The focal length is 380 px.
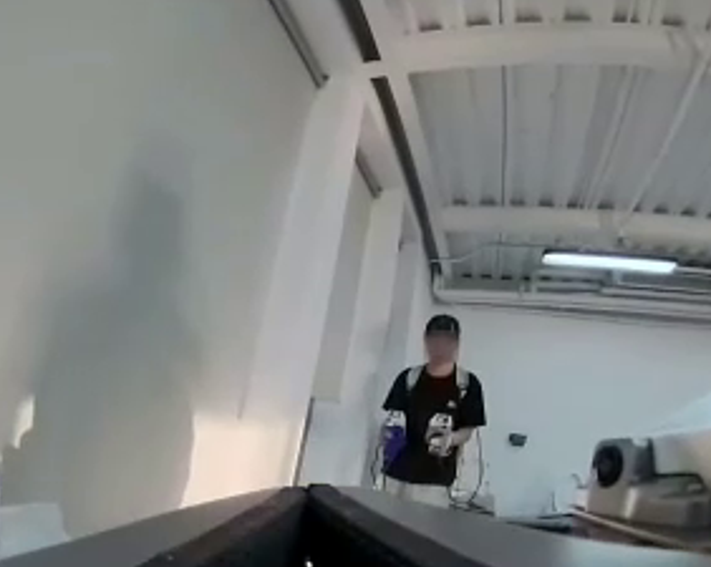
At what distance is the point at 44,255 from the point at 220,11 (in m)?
0.89

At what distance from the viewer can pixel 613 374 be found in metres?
3.46

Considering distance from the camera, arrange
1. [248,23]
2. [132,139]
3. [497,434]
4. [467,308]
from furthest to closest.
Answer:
[467,308] → [497,434] → [248,23] → [132,139]

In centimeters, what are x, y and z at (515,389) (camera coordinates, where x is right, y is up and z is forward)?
(162.8, -104.3, 365.4)

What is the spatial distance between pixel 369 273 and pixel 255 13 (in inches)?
58.64

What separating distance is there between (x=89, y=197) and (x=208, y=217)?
379 millimetres

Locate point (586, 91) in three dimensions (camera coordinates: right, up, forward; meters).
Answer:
(1.219, 1.006, 1.780)

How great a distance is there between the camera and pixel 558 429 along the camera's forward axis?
342.1 cm

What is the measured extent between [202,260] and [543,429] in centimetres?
367.5

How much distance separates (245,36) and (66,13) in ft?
2.19

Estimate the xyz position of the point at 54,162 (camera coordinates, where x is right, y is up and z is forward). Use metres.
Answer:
(-0.547, 0.236, 0.563)

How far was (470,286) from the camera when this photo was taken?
4.08 m

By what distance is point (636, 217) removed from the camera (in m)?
2.59

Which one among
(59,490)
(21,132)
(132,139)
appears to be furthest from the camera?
(132,139)

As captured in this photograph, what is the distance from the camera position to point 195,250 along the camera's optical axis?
37.92 inches

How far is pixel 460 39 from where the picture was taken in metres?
1.54

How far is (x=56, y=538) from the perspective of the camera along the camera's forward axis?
39.2cm

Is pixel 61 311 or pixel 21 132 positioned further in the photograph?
pixel 61 311

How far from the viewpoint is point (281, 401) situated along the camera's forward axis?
121.5 cm

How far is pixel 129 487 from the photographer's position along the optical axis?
0.74m

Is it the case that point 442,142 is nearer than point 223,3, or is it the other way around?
point 223,3

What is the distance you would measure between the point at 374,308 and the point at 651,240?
90.57 inches

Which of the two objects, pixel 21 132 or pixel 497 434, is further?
pixel 497 434
